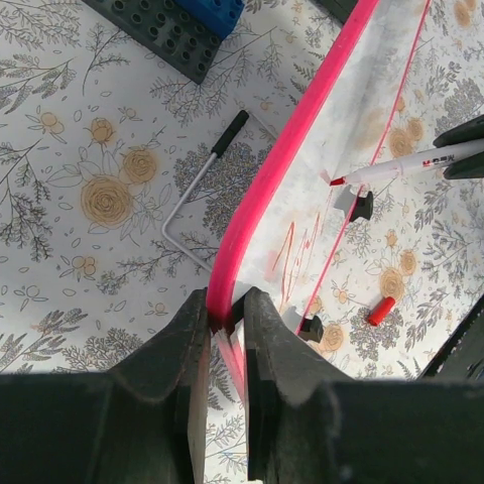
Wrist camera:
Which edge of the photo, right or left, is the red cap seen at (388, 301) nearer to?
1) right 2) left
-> 1
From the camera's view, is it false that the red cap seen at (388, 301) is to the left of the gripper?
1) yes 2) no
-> 1
